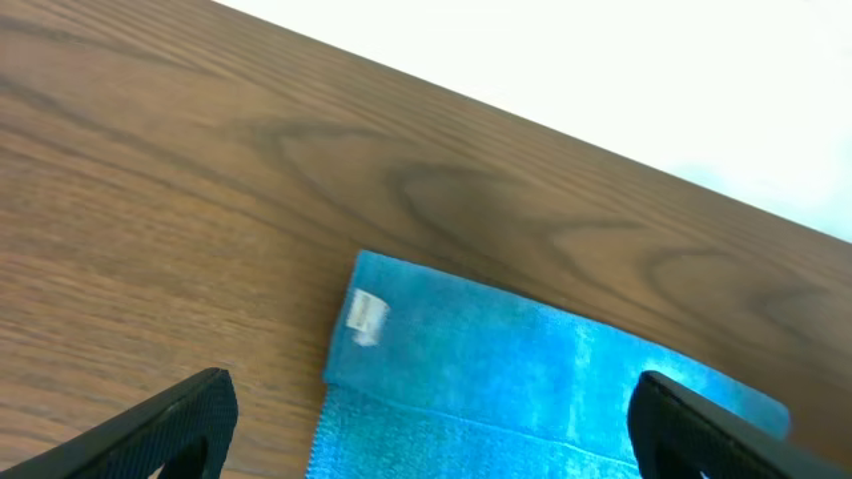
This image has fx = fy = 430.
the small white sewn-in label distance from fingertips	152 mm
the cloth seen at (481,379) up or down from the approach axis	down
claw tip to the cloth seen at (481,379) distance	166 mm
